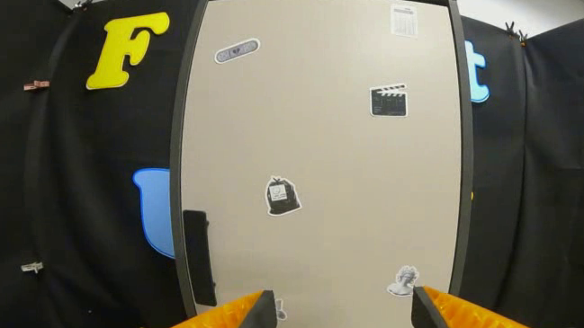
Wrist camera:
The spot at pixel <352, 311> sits 35 centimeters from the camera.
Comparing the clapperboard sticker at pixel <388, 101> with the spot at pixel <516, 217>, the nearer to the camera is the clapperboard sticker at pixel <388, 101>.
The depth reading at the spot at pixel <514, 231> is 85 centimeters.
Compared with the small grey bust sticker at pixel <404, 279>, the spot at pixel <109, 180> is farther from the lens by 51 centimeters.
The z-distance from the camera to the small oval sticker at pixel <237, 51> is 36 centimeters.
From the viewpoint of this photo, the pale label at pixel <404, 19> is 33 centimeters away.
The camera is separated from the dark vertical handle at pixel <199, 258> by 36 centimeters.
